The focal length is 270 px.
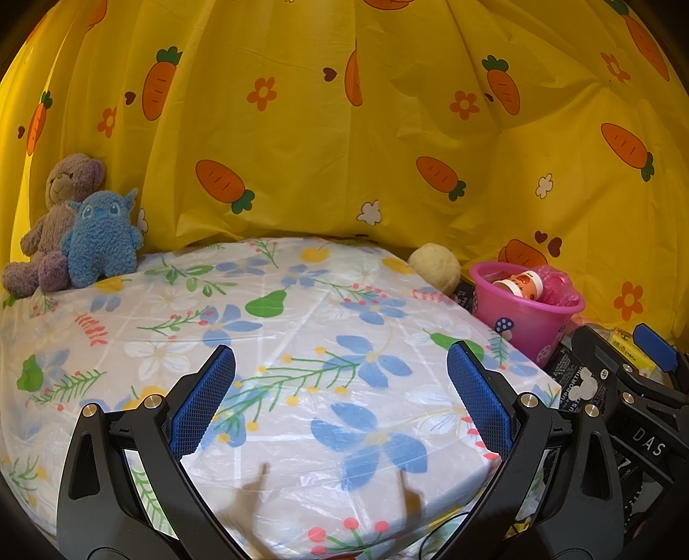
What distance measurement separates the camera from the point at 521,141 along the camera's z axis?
0.525 m

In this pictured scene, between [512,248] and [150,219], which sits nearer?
[150,219]

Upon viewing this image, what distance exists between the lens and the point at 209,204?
0.547 m

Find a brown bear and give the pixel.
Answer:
(52, 216)

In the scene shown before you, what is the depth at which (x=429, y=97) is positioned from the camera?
0.541 metres

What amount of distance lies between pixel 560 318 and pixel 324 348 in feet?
1.170

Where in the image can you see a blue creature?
(103, 241)

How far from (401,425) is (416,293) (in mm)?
289

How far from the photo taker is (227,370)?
3.58 inches

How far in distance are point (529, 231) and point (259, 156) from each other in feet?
2.229

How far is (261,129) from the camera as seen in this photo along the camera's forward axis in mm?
497

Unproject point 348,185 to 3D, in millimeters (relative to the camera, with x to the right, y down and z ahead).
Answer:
(15, -190, 535)

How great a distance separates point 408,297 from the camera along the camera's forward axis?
458 millimetres

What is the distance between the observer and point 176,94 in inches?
13.25

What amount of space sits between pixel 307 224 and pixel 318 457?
1.644 ft

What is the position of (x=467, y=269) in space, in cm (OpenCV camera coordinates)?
(39.2, -1.6, 75.1)

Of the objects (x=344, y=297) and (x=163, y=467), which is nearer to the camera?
(x=163, y=467)

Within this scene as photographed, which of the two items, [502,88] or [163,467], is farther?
[502,88]

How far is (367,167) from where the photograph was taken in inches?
20.90

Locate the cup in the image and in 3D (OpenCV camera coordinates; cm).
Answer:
(519, 287), at (27.5, 1.9, 33.7)
